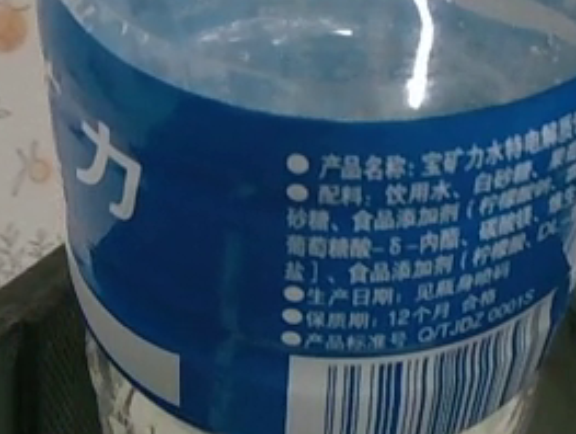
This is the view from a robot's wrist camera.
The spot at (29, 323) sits 0.103 m from the camera.
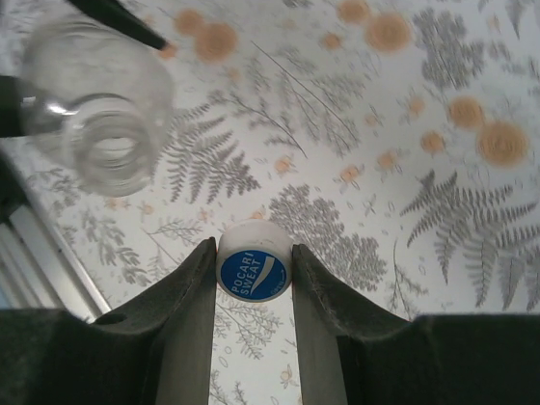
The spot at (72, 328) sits 0.040 m from the camera.
